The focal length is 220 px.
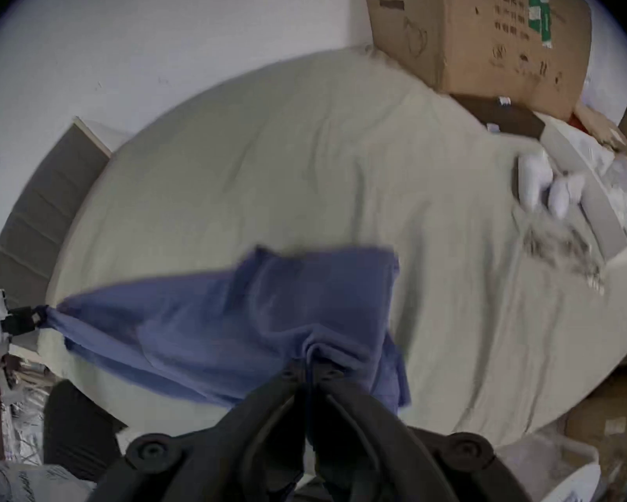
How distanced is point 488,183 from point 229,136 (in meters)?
0.484

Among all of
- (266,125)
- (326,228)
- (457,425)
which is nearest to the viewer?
(457,425)

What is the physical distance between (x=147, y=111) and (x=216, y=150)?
3.051 feet

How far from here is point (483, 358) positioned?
151 millimetres

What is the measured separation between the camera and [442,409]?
0.140m

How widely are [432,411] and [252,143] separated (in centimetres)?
46.9

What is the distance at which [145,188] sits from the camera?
0.431m

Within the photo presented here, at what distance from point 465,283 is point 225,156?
0.427m

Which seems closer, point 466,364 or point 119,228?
point 466,364

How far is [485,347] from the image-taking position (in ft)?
0.506

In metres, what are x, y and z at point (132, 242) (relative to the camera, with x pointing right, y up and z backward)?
(-0.353, 0.024, -0.342)

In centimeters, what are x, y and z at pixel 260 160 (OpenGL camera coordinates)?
(-8.7, 15.1, -34.5)

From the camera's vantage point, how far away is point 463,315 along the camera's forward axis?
0.175 meters

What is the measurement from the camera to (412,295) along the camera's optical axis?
0.197m

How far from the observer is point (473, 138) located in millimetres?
285

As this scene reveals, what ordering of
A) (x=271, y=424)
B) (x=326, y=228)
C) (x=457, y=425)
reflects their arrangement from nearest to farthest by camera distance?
(x=271, y=424) → (x=457, y=425) → (x=326, y=228)

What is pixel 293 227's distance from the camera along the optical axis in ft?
0.860

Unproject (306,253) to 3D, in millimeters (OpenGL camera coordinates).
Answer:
(-8, -3, -241)

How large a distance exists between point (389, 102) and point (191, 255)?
1.480 feet

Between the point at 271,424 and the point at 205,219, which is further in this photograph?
the point at 205,219

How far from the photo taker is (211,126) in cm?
48.6

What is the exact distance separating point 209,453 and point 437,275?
22.4 cm

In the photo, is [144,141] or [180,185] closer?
[180,185]
